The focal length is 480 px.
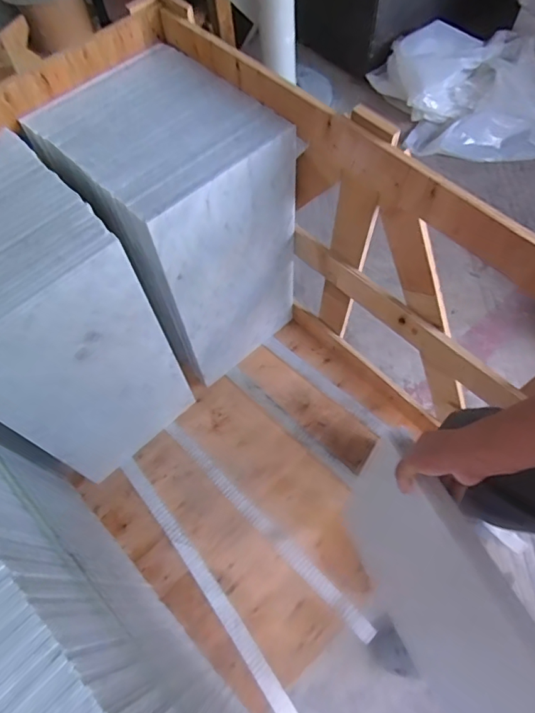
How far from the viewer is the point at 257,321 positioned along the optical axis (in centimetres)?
127.4

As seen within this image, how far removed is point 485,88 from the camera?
1816 mm

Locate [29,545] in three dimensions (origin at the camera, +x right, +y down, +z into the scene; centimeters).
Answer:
(-31.3, 24.9, 63.4)

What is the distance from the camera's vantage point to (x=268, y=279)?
1.150 m

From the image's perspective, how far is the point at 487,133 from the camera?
1.763 m

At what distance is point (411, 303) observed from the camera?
0.907 meters

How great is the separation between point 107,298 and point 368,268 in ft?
3.334

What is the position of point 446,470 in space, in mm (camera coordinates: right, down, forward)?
(203, 129, 545)

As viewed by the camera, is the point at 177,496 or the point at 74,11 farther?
the point at 74,11

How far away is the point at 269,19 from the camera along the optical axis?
67.54 inches

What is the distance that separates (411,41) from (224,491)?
69.92 inches

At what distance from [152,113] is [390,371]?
0.924m

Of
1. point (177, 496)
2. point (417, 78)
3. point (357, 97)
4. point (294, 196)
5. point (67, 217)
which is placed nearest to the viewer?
point (67, 217)

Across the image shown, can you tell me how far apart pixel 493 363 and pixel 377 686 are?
888 millimetres

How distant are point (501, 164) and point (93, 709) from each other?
1.981 meters

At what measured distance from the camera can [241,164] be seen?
0.780 m

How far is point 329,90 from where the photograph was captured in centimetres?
198.8

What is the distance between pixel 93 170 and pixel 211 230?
0.209m

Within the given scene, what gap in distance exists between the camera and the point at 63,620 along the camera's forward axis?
1.772 ft

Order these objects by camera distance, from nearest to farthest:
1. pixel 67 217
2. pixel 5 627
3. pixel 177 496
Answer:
pixel 5 627 → pixel 67 217 → pixel 177 496

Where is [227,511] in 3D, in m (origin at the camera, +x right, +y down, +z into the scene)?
(-0.093, 0.360, 1.121)

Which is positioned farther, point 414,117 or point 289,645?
point 414,117
